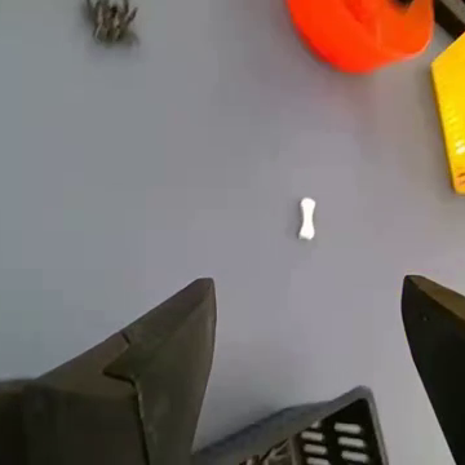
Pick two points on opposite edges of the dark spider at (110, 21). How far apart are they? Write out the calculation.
True size ≈ 2.0 cm
Endpoints: (91, 21), (132, 21)
Apparent size = 132 − 91 = 41 px
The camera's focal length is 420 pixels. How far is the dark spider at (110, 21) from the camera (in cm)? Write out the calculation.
Distance = focal length × true size ÷ apparent size = 420 × 2.0 ÷ 41 = 20.5 cm
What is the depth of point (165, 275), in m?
0.205
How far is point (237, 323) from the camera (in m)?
0.222
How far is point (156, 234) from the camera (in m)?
0.207
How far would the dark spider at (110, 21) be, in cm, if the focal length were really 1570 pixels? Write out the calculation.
Distance = focal length × true size ÷ apparent size = 1570 × 2.0 ÷ 41 = 76.6 cm
